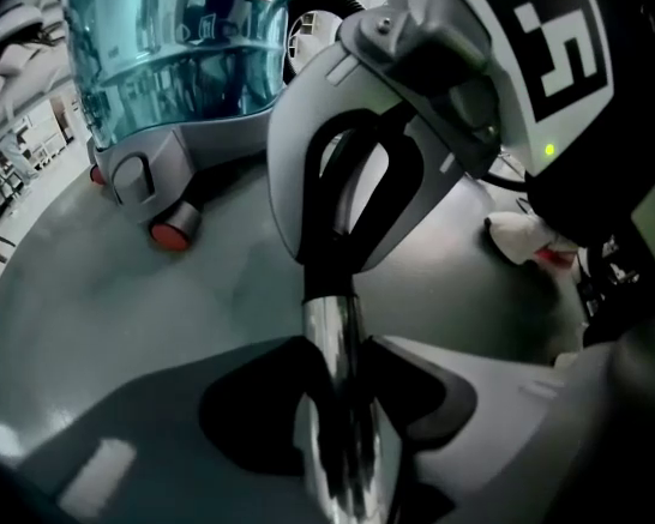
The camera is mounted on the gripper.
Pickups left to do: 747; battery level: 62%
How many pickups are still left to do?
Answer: There are 747 pickups left to do.
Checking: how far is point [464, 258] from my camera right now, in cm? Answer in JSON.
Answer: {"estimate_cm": 21.8}
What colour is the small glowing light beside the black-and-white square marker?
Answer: The small glowing light is yellow-green.
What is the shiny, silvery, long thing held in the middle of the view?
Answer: It is a chrome metal tube or wand.
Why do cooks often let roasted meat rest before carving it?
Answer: Resting helps the meat hold on to more of its juices when it is cut.
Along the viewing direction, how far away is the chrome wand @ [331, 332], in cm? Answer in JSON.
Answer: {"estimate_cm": 7.7}
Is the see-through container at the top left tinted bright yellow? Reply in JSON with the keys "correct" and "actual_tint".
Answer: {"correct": false, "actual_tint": "teal blue"}
